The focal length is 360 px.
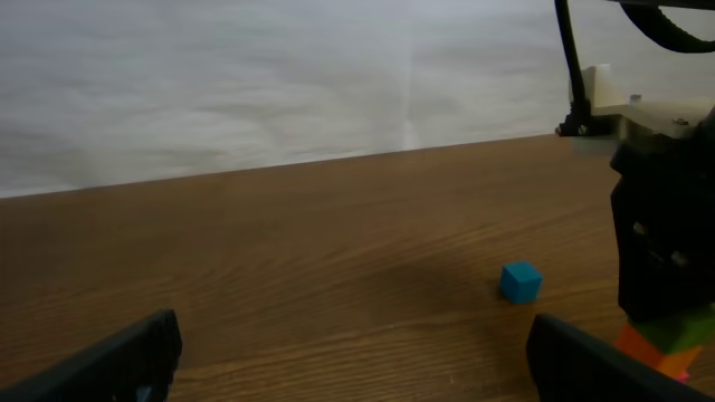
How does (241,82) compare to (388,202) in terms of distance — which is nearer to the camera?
(388,202)

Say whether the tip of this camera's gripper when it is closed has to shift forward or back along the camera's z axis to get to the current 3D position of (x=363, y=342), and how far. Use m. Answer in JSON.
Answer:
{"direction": "forward", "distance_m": 0.212}

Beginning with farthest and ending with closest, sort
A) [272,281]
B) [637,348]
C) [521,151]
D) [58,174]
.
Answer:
[521,151], [58,174], [272,281], [637,348]

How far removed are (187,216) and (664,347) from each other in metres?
0.503

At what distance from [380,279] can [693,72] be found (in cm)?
84.2

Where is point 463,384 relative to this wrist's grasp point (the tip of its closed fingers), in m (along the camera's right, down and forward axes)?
(0.086, 0.102, 0.175)

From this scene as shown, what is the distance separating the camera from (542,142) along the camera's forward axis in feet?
2.274

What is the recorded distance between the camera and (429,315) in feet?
1.090

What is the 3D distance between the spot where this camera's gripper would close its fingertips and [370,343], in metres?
0.228

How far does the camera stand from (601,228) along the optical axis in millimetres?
440

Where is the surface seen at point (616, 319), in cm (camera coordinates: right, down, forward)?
(23.8, 10.5, 31.9)

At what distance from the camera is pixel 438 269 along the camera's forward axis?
38.6cm

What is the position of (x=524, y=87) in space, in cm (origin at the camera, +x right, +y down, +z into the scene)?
(32.6, -21.2, 67.0)

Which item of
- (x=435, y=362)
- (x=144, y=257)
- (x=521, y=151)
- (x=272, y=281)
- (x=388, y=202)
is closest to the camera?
(x=435, y=362)

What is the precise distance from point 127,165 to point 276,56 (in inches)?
11.57

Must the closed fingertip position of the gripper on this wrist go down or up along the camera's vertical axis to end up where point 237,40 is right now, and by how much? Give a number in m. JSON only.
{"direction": "up", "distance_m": 0.272}

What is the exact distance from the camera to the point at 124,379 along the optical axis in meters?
0.078

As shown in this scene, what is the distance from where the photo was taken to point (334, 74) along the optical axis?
0.584 m

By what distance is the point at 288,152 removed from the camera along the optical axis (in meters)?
0.633

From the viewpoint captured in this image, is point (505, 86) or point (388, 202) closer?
point (388, 202)

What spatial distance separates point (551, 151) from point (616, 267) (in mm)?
329

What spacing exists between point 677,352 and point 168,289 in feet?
1.350

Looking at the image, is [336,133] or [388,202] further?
[336,133]

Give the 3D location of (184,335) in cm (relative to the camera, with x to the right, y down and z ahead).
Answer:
(-14.6, 11.9, 32.0)

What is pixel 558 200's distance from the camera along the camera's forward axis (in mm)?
503

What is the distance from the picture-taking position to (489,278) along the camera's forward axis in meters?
0.371

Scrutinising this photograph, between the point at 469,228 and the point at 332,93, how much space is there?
31.5 centimetres
